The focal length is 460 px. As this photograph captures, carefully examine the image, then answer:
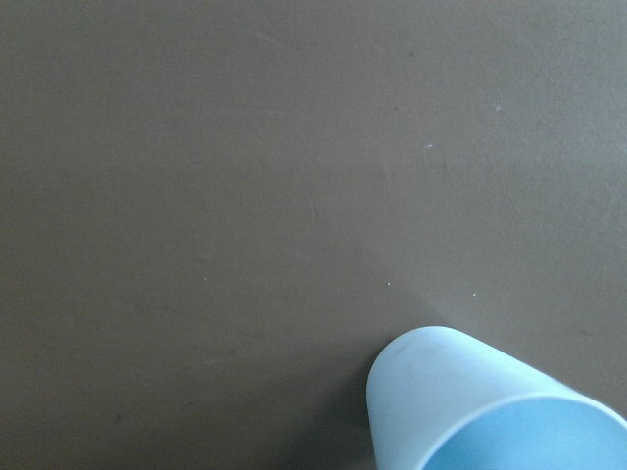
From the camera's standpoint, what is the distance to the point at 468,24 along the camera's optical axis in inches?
7.37

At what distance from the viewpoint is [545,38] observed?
191 millimetres

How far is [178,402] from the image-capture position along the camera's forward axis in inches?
7.65

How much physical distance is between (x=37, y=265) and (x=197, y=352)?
0.238ft

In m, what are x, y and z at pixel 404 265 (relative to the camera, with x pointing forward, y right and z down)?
(0.197, 0.039, 0.012)

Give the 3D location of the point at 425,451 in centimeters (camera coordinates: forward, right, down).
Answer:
(11.7, 2.9, 5.5)

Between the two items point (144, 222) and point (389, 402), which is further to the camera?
point (144, 222)

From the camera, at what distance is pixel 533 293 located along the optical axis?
0.669ft

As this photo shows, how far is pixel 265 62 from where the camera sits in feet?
0.594

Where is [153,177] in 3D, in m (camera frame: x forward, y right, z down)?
(0.182, -0.064, -0.024)

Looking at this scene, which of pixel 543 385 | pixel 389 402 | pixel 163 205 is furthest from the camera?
pixel 163 205

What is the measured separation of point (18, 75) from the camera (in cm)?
17.3

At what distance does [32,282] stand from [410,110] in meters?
0.169

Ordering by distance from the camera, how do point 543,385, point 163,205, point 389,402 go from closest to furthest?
1. point 543,385
2. point 389,402
3. point 163,205

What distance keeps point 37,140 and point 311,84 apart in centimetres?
10.9

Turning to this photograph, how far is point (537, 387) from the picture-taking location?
12.3 cm

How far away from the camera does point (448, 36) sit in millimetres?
187

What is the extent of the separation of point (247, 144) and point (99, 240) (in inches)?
2.79

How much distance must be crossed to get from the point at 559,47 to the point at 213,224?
16.4cm

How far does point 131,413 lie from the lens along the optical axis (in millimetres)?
193

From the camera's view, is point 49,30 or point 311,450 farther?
point 311,450

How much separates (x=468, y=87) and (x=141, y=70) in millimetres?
132

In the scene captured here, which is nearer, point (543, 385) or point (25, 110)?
point (543, 385)
